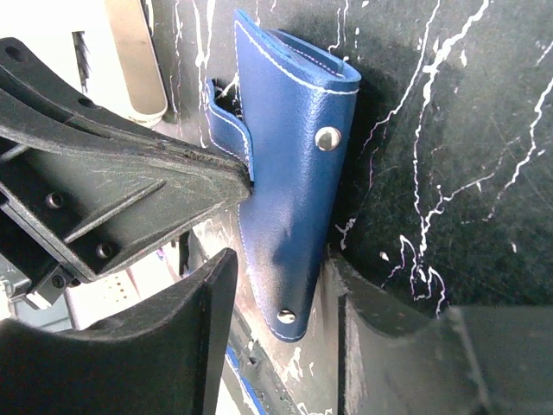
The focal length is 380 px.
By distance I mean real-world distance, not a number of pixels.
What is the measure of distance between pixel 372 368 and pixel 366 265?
81 millimetres

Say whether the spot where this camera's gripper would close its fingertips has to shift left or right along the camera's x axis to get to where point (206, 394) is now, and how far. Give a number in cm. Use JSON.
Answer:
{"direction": "left", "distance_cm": 1.8}

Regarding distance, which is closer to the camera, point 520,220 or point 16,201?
point 520,220

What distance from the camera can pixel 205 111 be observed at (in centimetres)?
22.6

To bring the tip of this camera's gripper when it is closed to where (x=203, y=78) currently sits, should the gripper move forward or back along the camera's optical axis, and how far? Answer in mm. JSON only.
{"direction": "forward", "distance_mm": 68}

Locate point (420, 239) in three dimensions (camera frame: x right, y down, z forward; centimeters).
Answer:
(4.3, 1.0, 11.0)

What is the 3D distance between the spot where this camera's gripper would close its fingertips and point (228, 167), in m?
0.043

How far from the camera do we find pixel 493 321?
32 mm

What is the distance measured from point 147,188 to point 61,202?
0.121 feet

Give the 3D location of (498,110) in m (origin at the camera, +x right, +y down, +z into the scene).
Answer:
(0.051, -0.022, 0.082)

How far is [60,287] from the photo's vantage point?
0.166 m

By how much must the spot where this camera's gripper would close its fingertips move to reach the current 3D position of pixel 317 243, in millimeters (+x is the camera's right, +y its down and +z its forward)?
(14, -7, -24)

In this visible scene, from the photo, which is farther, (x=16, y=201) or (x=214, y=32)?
(x=214, y=32)

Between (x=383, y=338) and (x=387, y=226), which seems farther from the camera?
(x=387, y=226)

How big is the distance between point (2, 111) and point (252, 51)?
0.310 feet

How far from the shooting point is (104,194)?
0.160 m

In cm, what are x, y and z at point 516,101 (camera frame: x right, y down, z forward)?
(5.2, -2.3, 7.9)

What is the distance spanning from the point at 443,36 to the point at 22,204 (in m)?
0.158

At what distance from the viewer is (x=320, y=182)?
0.113 metres

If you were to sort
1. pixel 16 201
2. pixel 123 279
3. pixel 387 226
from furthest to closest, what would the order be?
pixel 123 279, pixel 16 201, pixel 387 226

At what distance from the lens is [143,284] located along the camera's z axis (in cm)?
63.3

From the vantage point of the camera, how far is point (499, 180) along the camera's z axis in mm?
86

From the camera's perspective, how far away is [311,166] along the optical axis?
0.110m

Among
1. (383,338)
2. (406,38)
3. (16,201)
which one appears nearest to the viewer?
(383,338)

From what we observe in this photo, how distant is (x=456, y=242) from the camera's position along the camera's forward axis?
0.327 feet

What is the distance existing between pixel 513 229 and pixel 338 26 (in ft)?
0.262

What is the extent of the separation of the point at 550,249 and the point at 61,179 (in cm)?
17.0
